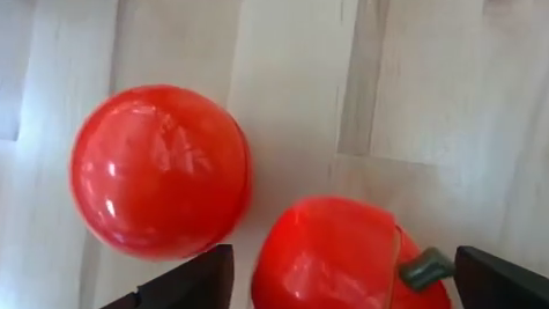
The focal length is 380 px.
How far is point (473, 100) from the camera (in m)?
0.13
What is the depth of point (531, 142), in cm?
12.9
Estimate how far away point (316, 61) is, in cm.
13.9
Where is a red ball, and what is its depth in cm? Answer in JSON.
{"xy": [161, 178], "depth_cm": 10.0}
